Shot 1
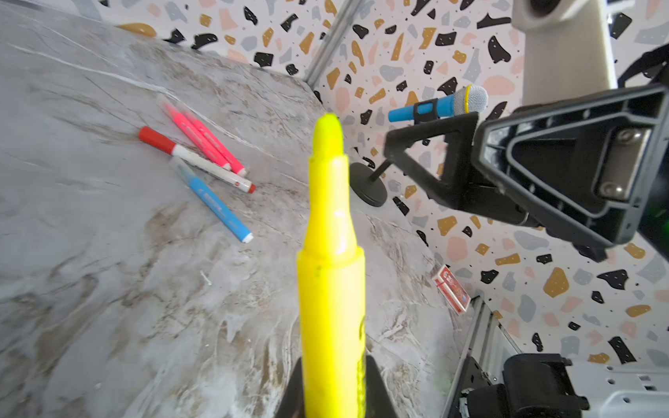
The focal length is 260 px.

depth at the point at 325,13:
0.674 m
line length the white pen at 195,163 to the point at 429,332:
0.442 m
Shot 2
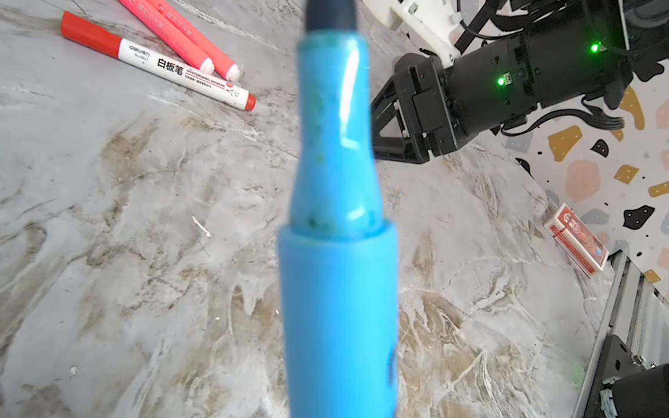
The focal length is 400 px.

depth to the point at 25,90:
0.281 m
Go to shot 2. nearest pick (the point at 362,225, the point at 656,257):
the point at 362,225
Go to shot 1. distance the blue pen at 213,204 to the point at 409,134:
0.253 m
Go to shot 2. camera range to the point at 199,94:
0.358 m
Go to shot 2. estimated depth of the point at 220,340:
0.242 m
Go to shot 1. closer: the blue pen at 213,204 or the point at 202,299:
the point at 202,299
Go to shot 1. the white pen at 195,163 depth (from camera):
0.351 m
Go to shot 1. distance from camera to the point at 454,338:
0.486 m
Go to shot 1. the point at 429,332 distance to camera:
0.452 m
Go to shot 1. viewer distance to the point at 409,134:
0.176 m
